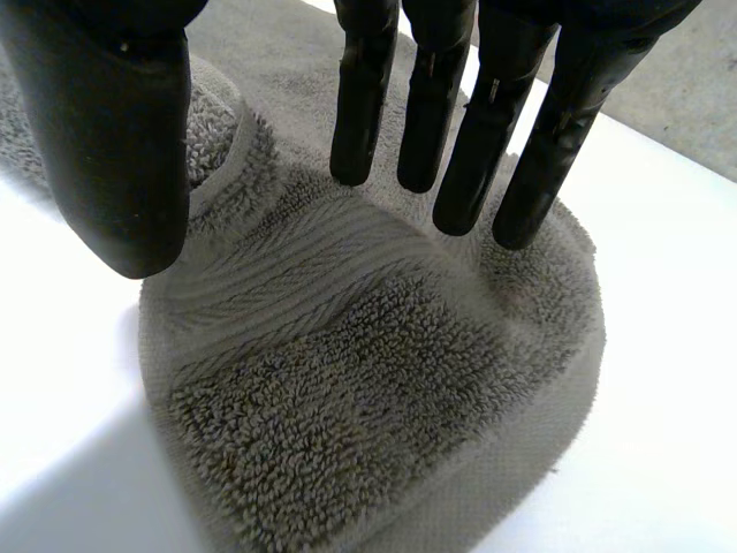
The spot at [665, 43] has a depth from the camera of 21 in.
The camera's distance to the spot at [698, 347] comes out to 14 in.
Looking at the spot at [645, 505] and the spot at [666, 114], the one further back is the spot at [666, 114].
Of the spot at [686, 394] and the spot at [715, 167], the lower depth value goes to the spot at [686, 394].
